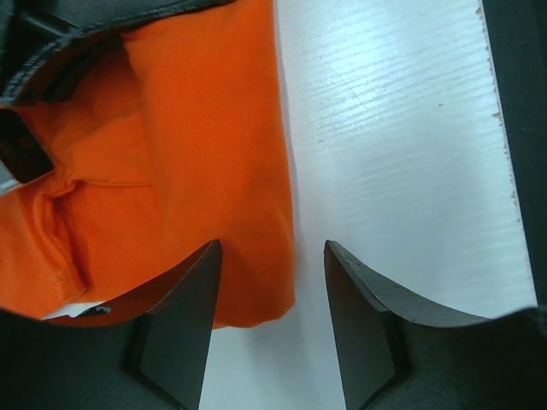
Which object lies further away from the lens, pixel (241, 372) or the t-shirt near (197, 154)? pixel (241, 372)
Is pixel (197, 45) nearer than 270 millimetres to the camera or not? yes
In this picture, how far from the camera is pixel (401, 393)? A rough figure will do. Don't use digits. sixty-seven millimetres
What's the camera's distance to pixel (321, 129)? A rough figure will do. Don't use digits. one hundred seventy-one millimetres
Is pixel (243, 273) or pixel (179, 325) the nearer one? pixel (179, 325)
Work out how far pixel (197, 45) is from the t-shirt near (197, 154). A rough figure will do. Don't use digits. fifty millimetres
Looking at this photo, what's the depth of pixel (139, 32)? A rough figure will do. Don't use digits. one hundred sixty-one millimetres
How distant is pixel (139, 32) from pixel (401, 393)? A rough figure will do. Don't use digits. one hundred seventy-eight millimetres
